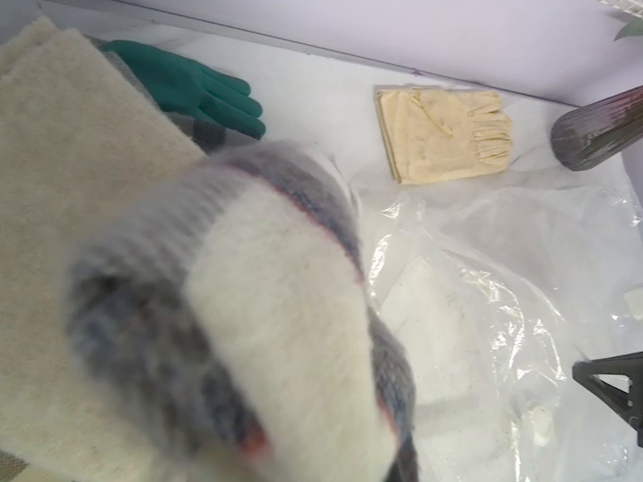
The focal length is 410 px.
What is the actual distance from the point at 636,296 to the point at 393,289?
259 millimetres

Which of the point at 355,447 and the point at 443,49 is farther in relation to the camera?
the point at 443,49

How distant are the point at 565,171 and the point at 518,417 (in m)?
0.406

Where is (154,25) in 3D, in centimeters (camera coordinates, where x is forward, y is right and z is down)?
(47.8, -18.7, -23.1)

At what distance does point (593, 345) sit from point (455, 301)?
27.1cm

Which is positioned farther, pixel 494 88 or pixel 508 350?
pixel 494 88

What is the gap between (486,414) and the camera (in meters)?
0.513

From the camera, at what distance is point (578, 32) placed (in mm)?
543

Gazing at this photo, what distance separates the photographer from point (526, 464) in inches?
20.40

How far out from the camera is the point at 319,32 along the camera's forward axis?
0.532m

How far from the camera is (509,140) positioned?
62.2 centimetres

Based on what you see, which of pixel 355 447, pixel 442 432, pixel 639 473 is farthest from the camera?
pixel 639 473

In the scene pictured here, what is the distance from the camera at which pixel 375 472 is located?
0.075m

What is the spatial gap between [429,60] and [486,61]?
94 millimetres

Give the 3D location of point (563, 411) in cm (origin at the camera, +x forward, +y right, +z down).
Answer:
(55.5, 34.9, 23.0)

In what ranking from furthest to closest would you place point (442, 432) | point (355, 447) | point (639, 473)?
point (639, 473), point (442, 432), point (355, 447)

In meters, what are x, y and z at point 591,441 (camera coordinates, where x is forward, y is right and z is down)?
(0.561, 0.397, 0.275)

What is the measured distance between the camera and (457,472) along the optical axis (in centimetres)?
48.6

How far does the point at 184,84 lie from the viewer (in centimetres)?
45.9

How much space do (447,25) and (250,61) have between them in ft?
0.873

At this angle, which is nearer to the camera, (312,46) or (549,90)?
(312,46)

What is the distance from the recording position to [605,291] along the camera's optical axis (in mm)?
642

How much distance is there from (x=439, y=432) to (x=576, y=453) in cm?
23.4
